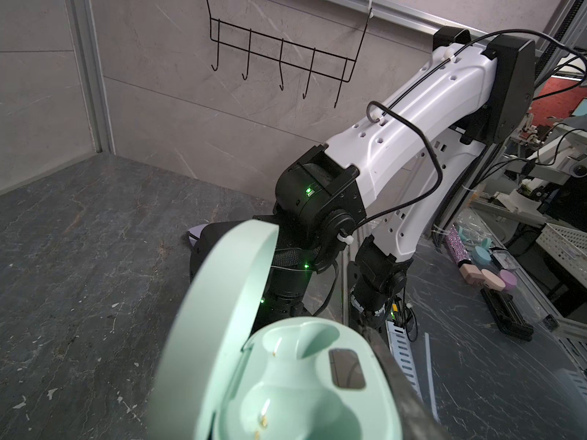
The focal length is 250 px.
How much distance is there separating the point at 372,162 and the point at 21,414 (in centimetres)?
44.5

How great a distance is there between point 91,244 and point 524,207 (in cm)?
148.6

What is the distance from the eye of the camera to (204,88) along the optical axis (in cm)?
64.6

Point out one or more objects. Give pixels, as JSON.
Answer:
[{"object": "open charging case", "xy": [302, 380]}]

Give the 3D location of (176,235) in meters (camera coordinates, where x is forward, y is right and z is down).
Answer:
(0.542, -0.245, 0.030)

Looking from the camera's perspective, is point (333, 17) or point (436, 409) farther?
point (333, 17)

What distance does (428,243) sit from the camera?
722 mm

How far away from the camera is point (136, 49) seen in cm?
62.4

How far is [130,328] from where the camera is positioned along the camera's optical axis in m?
0.38

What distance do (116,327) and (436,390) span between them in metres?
0.44

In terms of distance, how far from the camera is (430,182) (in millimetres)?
325

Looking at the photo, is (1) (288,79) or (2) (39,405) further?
(1) (288,79)

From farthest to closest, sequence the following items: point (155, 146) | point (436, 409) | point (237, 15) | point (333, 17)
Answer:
1. point (155, 146)
2. point (237, 15)
3. point (333, 17)
4. point (436, 409)

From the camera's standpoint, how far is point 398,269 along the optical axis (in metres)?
0.40

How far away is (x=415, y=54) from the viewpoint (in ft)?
1.70

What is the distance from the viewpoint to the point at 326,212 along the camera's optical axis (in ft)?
0.70

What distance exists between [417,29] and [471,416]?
0.67 meters

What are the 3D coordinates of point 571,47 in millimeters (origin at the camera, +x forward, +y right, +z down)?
(439, 561, -324)
